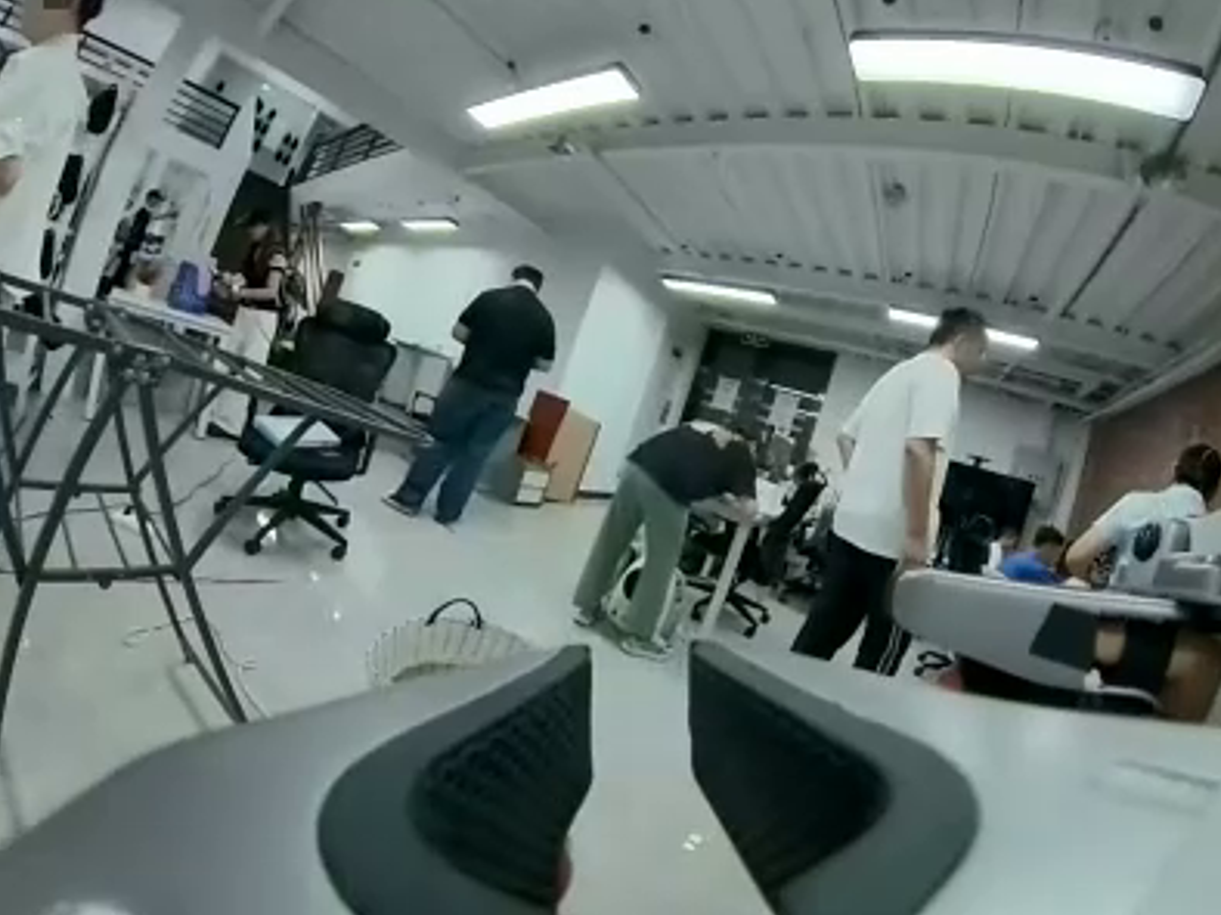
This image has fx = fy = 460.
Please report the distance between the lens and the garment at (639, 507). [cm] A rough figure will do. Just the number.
198
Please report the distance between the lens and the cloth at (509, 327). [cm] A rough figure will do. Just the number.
273
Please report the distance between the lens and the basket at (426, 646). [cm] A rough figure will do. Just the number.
101
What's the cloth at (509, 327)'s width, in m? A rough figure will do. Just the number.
0.51
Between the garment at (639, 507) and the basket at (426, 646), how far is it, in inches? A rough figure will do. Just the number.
44
